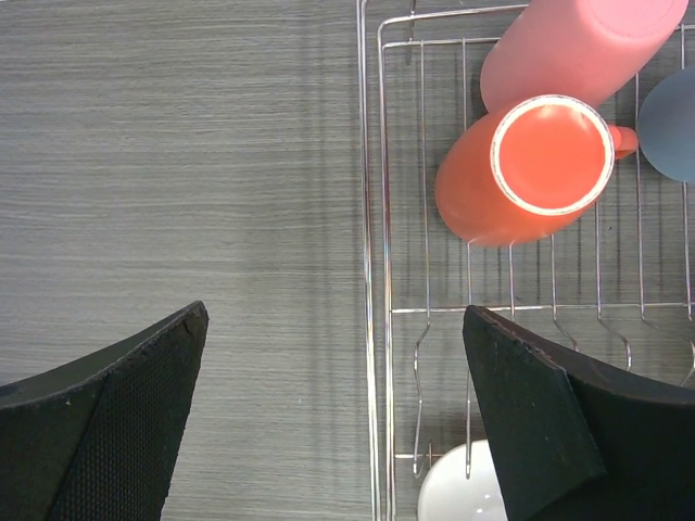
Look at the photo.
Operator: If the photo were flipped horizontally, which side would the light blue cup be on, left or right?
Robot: left
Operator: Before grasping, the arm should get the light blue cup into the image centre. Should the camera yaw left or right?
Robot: right
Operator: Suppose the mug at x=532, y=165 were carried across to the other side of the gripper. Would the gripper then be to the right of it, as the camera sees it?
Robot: yes
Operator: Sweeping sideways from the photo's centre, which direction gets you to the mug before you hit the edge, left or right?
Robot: right
